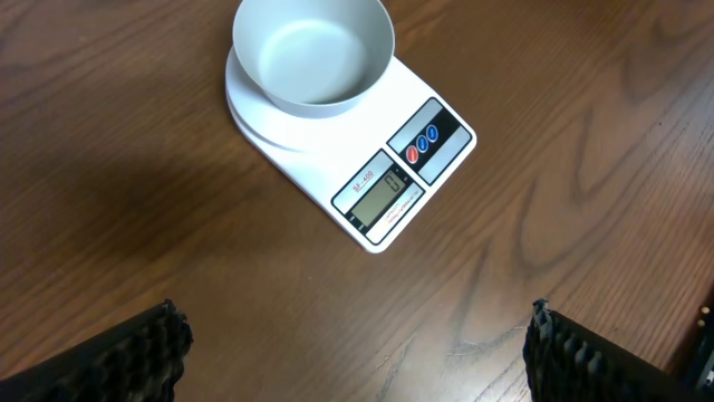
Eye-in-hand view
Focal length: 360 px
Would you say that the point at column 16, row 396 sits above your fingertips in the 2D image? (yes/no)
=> No.
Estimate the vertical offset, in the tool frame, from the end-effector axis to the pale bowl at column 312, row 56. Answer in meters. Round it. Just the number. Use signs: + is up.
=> 0.05
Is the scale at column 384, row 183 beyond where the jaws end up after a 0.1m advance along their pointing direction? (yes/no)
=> Yes.
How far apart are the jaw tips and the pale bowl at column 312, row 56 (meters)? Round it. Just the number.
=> 0.28
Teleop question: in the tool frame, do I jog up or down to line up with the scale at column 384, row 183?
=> down
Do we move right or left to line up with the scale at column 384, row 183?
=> right
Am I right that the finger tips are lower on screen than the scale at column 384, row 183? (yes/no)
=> Yes.
